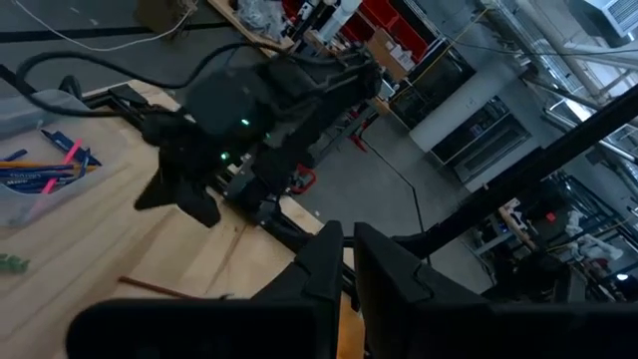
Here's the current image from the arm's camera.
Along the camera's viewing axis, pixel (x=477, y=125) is 573 cm out.
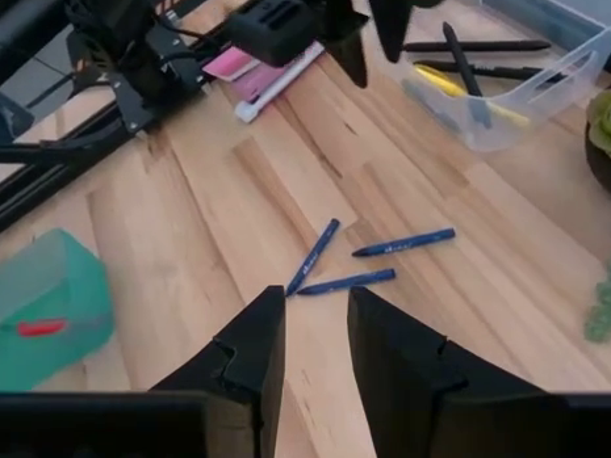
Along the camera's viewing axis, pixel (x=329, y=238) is 40 cm out.
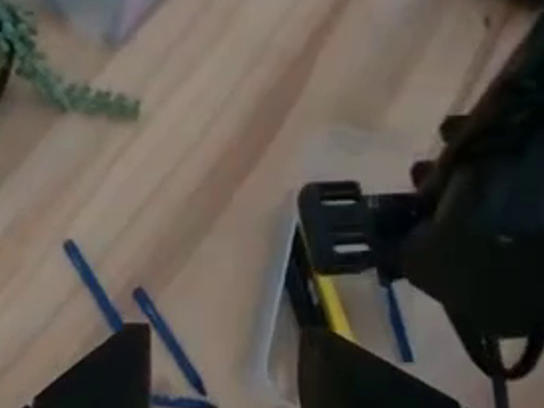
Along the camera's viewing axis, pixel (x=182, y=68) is 53 cm out.
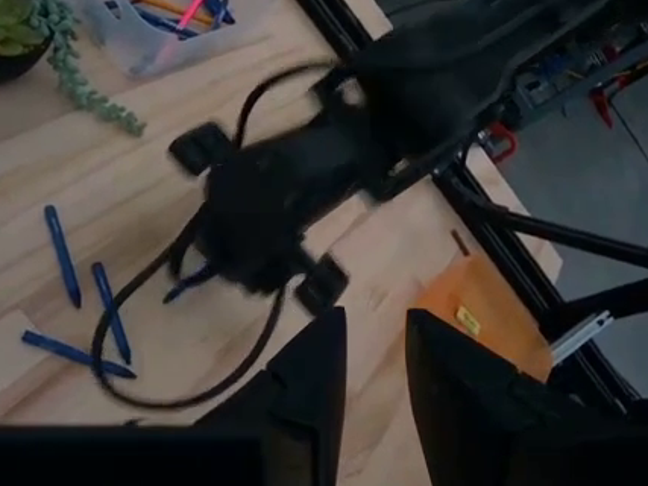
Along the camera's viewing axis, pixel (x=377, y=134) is 31 cm out.
